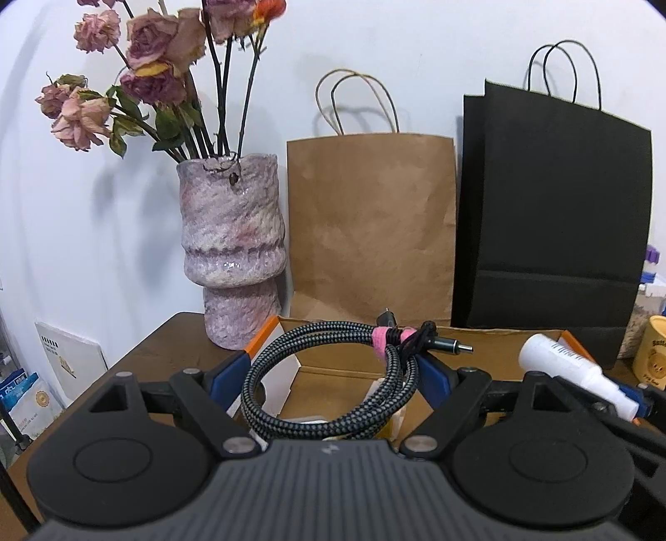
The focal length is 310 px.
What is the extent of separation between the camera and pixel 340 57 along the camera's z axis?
33.9cm

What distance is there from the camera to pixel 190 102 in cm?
25.0

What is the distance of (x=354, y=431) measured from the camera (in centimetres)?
10.6

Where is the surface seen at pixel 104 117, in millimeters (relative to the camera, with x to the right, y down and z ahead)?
(-242, -172, 232)

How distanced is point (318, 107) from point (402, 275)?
24.6 centimetres

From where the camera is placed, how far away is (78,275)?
562mm

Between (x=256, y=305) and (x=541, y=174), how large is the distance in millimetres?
360

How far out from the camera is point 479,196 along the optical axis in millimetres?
282

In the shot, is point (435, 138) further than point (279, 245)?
No

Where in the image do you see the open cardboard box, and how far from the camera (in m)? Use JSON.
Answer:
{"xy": [479, 337], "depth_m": 0.292}

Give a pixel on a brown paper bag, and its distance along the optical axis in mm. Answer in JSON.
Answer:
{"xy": [371, 225], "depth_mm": 347}

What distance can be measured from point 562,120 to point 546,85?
0.14 meters

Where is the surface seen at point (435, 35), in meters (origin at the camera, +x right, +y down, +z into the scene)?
(0.139, -0.323, 0.303)

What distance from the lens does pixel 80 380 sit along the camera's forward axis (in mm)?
701

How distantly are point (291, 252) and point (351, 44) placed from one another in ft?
0.97

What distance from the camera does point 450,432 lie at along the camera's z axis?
0.06m

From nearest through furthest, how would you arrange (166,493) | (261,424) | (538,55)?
(166,493)
(261,424)
(538,55)

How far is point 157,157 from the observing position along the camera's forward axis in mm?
435

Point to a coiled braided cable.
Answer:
(333, 383)

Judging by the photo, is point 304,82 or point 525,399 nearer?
point 525,399
